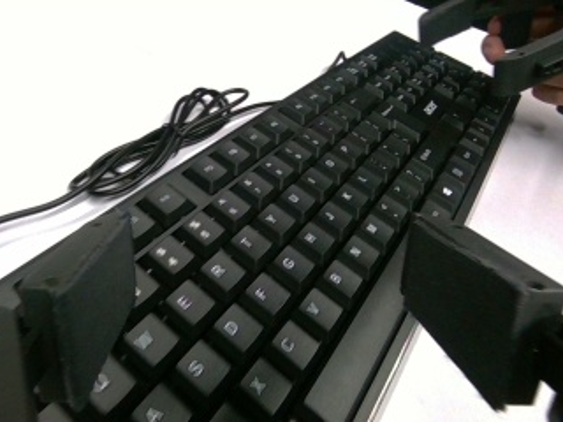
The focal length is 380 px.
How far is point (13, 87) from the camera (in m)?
0.23
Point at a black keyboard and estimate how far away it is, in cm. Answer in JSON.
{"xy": [270, 324], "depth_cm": 14.2}
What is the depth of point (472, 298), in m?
0.07
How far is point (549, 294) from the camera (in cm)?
6.3
